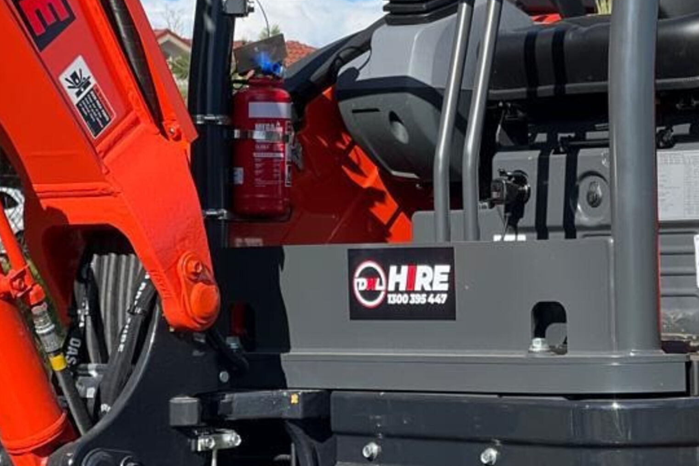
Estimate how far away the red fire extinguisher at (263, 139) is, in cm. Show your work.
Edge pixels: (263, 76), (262, 219)
True size ≈ 32.8 cm
Apparent size = sqrt((263 - 262)^2 + (219 - 76)^2) = 143 px
Focal length ≈ 1730 px
Depth = focal length * true size / apparent size = 1730 * 32.8 / 143 = 396.8 cm
